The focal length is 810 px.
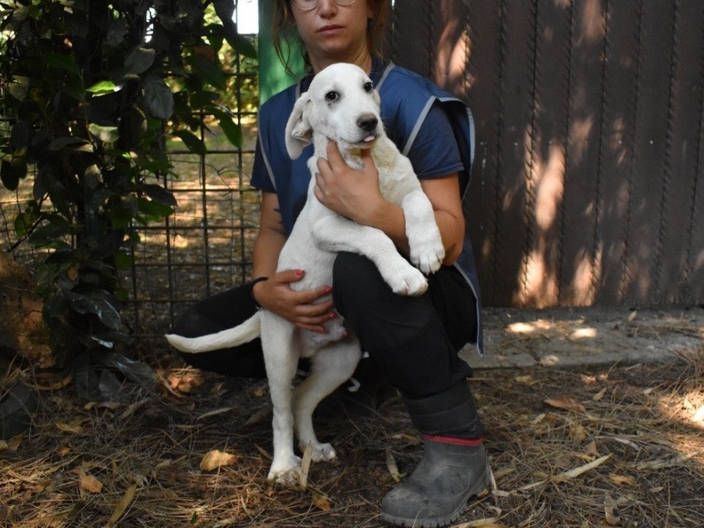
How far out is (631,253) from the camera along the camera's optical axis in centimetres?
383

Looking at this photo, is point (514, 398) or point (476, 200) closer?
point (514, 398)

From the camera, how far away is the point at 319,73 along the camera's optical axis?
2.28m

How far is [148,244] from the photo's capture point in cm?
444

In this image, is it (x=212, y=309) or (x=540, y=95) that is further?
(x=540, y=95)

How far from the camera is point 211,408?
3.00 metres

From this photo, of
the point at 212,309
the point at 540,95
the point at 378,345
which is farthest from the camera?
the point at 540,95

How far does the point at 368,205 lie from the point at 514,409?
1.12 metres

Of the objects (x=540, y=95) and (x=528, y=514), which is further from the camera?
(x=540, y=95)

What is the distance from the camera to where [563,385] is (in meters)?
3.12

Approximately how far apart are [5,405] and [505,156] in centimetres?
229

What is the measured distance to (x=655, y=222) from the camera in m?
3.81

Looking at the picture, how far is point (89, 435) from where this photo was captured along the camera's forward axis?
276 centimetres

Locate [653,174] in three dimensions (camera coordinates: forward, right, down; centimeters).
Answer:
(375, 139, -41)

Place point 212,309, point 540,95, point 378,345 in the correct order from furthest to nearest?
point 540,95 → point 212,309 → point 378,345

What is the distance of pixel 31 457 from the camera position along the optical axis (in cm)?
265

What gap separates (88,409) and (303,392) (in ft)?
2.83

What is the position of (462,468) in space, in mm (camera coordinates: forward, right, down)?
(2272, 309, 570)

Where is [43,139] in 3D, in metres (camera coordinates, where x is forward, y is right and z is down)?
(2.75, -1.04, -0.42)

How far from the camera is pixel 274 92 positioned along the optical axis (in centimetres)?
319

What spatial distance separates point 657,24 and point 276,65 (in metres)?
1.73

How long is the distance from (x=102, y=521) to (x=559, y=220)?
2406 mm

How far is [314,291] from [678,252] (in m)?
2.22
